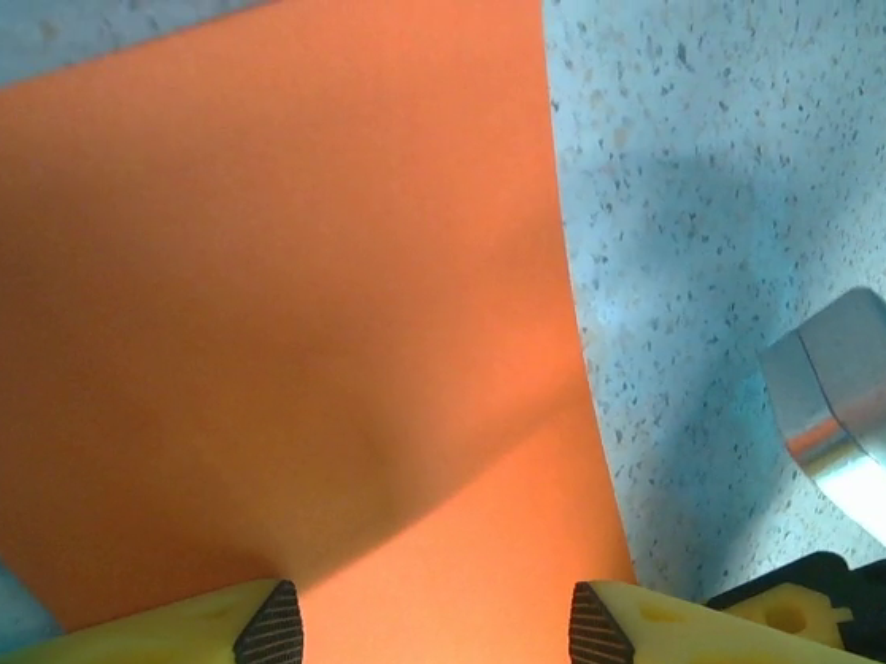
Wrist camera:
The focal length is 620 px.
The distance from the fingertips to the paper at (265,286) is 0.05 m.
